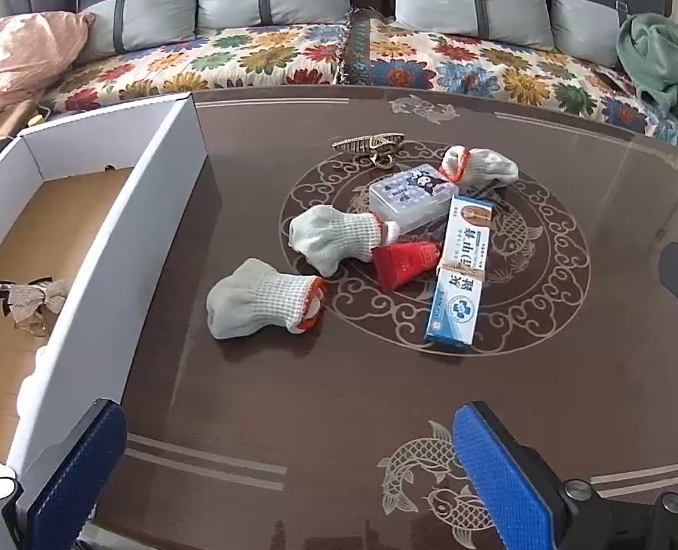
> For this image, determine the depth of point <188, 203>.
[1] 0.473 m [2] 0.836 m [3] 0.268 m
1
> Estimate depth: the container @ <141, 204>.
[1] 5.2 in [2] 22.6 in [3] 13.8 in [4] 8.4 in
3
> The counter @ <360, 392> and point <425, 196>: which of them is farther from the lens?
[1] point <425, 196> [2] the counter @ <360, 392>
1
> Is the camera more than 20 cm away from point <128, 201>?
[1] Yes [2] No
1
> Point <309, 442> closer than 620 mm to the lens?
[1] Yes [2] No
1
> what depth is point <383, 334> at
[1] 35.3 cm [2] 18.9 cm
1
